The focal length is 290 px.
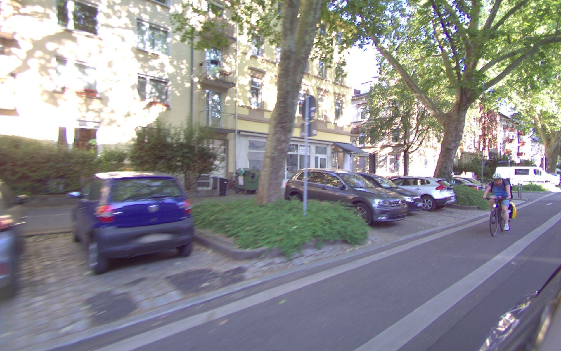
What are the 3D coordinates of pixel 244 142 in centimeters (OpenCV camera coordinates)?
(-221, -199, 1990)

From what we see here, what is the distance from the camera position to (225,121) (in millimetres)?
18907

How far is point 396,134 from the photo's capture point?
35089 mm

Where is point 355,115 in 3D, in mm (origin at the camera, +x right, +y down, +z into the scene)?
(11812, -8135, 43602)

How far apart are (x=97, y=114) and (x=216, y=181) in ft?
21.6

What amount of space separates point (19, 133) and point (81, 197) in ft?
31.2

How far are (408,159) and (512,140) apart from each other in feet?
182

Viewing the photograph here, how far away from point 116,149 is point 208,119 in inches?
267

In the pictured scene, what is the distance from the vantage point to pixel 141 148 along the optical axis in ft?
39.8

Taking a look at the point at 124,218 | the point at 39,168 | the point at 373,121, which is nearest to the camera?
the point at 124,218

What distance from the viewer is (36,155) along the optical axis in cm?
1005

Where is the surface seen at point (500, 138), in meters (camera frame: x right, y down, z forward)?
(50.52, -7.36, 65.39)

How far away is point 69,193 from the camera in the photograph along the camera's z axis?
580 cm

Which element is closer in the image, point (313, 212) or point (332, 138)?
point (313, 212)

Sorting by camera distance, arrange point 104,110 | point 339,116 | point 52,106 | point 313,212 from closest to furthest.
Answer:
point 313,212, point 52,106, point 104,110, point 339,116

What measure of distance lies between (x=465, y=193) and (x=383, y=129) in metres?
20.7

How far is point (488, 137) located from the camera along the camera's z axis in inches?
2283

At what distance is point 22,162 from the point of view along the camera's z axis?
33.4 feet

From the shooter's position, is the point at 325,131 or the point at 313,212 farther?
the point at 325,131

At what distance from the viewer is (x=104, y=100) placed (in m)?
14.4

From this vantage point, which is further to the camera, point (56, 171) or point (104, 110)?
point (104, 110)

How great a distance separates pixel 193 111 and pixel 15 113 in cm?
807

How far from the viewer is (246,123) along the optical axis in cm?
1999
